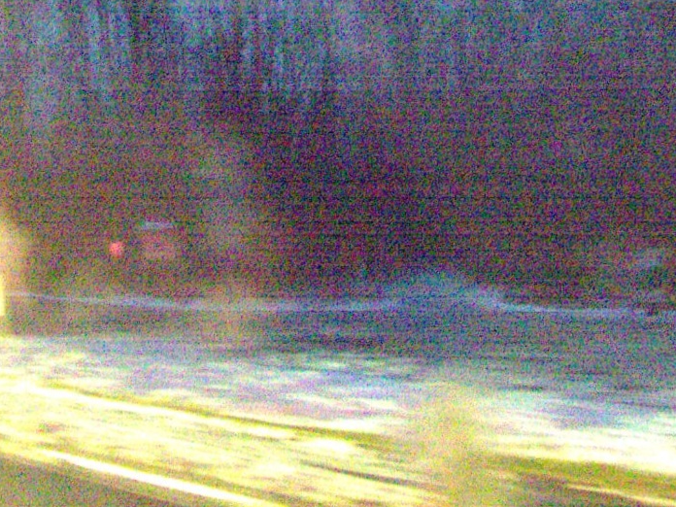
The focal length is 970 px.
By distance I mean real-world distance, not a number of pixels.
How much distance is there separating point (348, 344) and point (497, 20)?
35246 millimetres

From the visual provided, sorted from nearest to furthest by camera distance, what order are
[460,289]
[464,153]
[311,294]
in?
1. [311,294]
2. [460,289]
3. [464,153]

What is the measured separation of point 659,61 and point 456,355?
35391 mm

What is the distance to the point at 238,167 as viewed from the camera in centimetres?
3398

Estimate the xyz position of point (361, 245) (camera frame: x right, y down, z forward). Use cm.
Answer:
(79, -31, 3421)

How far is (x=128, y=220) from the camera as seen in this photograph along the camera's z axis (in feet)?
115

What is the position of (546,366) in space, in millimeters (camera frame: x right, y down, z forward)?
(2766, 1460, 13174)

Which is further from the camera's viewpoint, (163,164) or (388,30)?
(388,30)

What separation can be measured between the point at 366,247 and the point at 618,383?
22.3 m

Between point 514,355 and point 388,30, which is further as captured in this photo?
point 388,30

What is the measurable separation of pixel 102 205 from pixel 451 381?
23608 millimetres

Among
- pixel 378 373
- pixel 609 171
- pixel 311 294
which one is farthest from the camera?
pixel 609 171

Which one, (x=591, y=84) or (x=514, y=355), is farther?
(x=591, y=84)

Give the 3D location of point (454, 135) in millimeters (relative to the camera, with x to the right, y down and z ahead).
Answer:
(6832, -6874, 58072)

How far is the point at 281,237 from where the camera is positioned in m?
30.5

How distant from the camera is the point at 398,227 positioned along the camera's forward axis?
2314 inches

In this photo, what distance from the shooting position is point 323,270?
32.3 metres

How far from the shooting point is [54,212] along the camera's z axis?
34.0 meters

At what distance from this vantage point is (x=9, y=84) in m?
54.0

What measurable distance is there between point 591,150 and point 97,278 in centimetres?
2335

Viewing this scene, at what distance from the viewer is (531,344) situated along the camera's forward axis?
56.7 ft

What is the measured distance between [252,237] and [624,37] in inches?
871

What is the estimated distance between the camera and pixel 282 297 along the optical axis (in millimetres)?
31260
